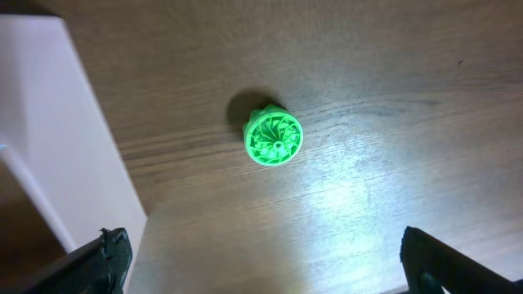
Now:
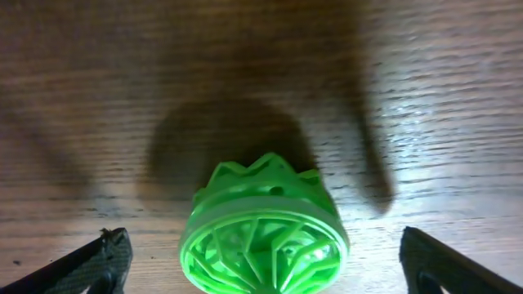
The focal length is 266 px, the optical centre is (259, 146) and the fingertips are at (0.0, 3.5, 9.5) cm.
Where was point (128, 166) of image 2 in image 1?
[217, 117]
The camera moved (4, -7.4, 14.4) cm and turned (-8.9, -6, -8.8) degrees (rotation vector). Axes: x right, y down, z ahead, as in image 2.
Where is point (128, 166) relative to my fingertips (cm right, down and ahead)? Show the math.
Match in image 1: (217, 117)
Lens distortion: small
Without the rotation = (217, 117) rotated by (8.9, 6, 8.8) degrees = (253, 71)
Shift in x = 253 − 128 = 125 px
Pixels from centre = 253 − 259 = -6 px
Depth = (focal length × move right − pixels from centre × move ahead) / shift = (266 × 4 − (-6) × 14.4) / 125 = (1064 − (-86.4)) / 125 = 1150.4 / 125 = 9.2 cm
Right of the camera = (x − centre x) × depth / focal length = (128 − 259) × 9.2 / 266 = -4.5 cm
Down from the camera = (y − centre y) × depth / focal length = (166 − 146) × 9.2 / 266 = 0.7 cm
Offset = (right, down, depth) − fingertips = (-4.5, 0.7, 9.2) − (0.0, 3.5, 9.5) = (-4.5, -2.8, -0.3) cm
If I closed now, would that point be between the fingertips? no
